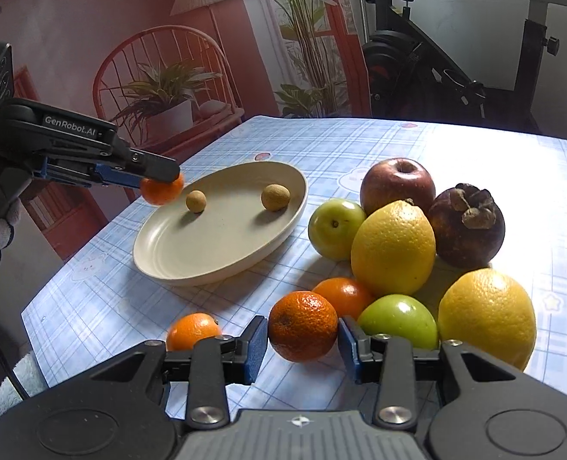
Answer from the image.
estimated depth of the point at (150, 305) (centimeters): 28
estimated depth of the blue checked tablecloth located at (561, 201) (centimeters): 22
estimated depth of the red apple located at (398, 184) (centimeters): 22
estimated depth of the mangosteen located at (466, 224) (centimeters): 18
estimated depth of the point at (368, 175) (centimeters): 25
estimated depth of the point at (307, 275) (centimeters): 25
